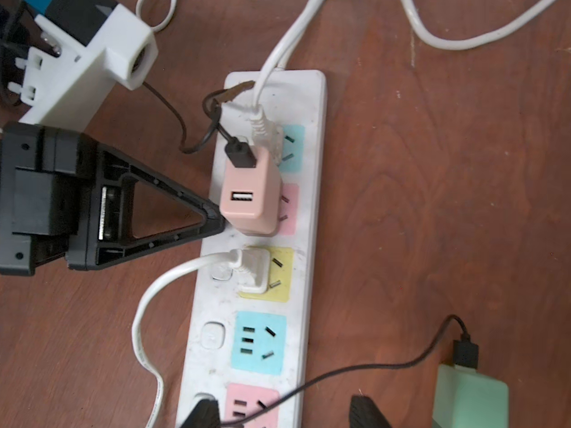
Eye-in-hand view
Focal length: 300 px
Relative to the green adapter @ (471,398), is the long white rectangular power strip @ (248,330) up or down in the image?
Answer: up
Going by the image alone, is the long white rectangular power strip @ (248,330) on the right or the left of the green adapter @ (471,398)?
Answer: left
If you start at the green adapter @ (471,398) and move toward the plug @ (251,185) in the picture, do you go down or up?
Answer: up
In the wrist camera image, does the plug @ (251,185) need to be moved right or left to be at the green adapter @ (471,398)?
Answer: right
